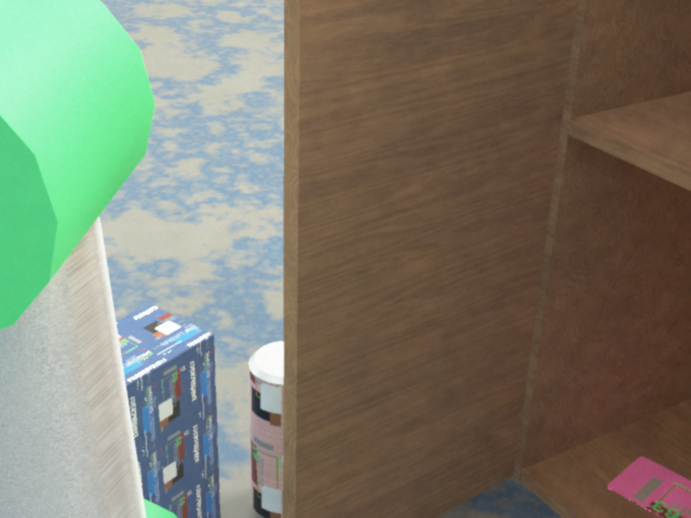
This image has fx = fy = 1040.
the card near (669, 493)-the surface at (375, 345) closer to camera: the surface at (375, 345)
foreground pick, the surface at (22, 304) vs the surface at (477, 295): the surface at (22, 304)
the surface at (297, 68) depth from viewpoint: 0.538 meters
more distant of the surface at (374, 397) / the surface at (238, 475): the surface at (238, 475)
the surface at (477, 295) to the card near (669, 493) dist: 0.243 meters
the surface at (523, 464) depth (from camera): 0.824 meters
